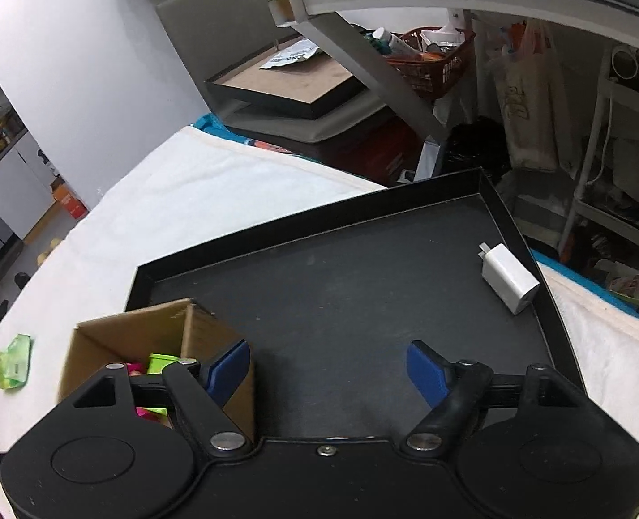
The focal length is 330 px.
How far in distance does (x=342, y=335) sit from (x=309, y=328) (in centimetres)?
3.0

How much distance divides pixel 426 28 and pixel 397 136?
9.99 inches

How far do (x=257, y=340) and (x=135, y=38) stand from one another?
1.559 meters

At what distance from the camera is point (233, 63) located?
0.730m

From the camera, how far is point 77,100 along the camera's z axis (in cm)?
106.0

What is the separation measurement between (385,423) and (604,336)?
0.589ft

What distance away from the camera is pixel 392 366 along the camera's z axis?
0.234 metres

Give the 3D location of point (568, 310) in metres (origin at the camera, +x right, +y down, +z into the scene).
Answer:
(0.191, 0.038, 0.202)

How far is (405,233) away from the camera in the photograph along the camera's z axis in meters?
0.302

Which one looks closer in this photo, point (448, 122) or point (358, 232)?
point (358, 232)

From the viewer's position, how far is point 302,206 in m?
0.369

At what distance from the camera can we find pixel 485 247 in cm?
24.3

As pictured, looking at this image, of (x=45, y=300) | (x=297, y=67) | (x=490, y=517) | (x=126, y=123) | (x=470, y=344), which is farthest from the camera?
(x=126, y=123)

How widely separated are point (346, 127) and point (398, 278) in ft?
1.119

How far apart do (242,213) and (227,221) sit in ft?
0.070

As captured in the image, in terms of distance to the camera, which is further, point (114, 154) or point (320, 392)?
point (114, 154)

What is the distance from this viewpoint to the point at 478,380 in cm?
7.8

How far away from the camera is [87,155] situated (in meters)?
1.207

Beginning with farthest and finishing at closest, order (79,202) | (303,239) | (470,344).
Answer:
(79,202) > (303,239) > (470,344)

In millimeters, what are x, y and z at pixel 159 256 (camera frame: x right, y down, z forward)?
(-214, -5, 411)

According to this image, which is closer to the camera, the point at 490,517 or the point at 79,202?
the point at 490,517

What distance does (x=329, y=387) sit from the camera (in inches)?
9.42

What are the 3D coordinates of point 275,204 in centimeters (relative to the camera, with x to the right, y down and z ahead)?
(-5.2, -6.5, 38.9)
